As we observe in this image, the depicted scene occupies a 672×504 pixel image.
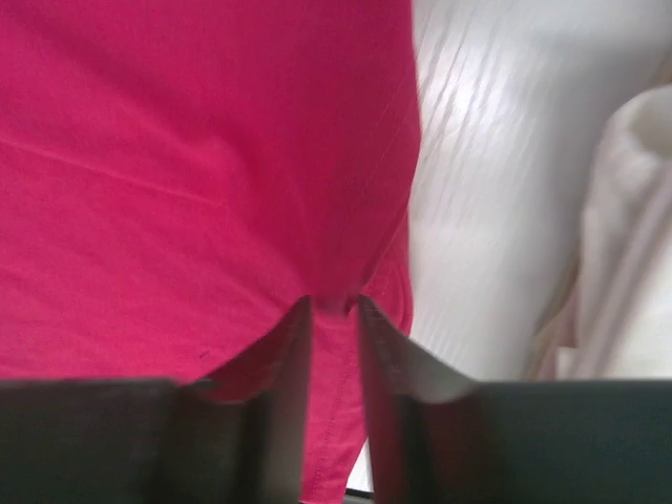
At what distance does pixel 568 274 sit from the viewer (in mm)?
186

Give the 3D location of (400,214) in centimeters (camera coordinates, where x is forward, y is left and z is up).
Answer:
(17.8, -2.7, 1.9)

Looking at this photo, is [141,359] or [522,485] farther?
[141,359]

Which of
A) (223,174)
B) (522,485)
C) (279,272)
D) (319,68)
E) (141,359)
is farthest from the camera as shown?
(141,359)

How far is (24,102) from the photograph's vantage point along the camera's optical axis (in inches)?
6.32

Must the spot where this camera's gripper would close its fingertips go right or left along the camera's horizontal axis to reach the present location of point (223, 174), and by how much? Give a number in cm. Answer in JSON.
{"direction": "left", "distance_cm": 4.7}

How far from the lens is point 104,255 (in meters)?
0.197

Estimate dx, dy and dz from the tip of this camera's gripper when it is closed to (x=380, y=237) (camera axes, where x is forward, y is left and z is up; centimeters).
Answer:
(3.2, -2.1, 2.6)

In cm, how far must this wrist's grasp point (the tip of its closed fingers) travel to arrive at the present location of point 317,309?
5.3

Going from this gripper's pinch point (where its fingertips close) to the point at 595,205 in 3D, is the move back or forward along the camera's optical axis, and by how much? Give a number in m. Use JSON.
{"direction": "back", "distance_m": 0.023}

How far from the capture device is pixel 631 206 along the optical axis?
114 millimetres

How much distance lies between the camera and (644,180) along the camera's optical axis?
0.108 metres

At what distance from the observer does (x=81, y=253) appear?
7.77 inches

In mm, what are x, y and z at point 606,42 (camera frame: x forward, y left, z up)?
(141, -94, 75)

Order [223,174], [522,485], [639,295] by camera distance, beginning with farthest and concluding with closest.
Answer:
[223,174]
[639,295]
[522,485]

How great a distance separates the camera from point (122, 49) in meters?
0.150

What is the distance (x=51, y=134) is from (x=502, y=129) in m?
0.182

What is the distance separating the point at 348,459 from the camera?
0.261 metres

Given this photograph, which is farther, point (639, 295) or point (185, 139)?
point (185, 139)

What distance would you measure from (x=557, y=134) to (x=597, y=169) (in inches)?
1.66

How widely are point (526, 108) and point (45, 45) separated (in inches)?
7.11

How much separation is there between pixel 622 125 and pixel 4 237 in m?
0.255

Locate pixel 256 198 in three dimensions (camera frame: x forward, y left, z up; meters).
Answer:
(0.177, 0.035, 0.025)

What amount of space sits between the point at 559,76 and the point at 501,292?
0.095 meters

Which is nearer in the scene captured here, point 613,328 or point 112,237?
point 613,328

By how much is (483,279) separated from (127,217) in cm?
16.7

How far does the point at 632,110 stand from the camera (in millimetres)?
111
